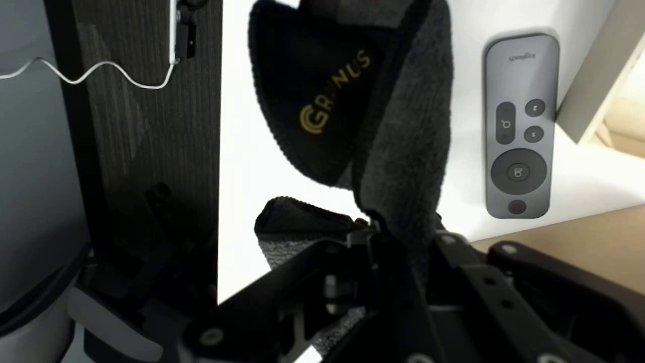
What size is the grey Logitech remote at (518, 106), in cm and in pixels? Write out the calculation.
Real span ≈ 14.3 cm
Opposite edges: (514, 219), (522, 35)
Span in the image = √((522 − 514)² + (219 − 35)²) = 184 px
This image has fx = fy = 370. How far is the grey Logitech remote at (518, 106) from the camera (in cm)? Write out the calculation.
Distance from the camera = focal length × real span ÷ span in the image = 370 × 14.3 ÷ 184 = 28.8 cm
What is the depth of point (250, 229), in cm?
40.8
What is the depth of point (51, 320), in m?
0.969
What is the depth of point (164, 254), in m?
1.190
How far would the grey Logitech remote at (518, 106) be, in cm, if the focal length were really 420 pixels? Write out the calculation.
Distance from the camera = focal length × real span ÷ span in the image = 420 × 14.3 ÷ 184 = 32.6 cm
